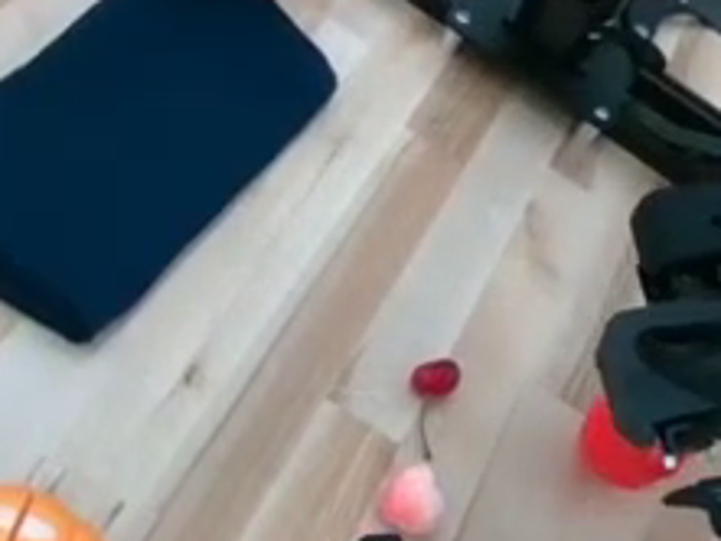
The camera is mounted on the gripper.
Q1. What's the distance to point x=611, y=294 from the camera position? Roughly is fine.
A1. About 64 cm.

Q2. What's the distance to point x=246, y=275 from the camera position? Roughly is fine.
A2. About 55 cm.

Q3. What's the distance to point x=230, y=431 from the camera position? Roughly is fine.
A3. About 49 cm.

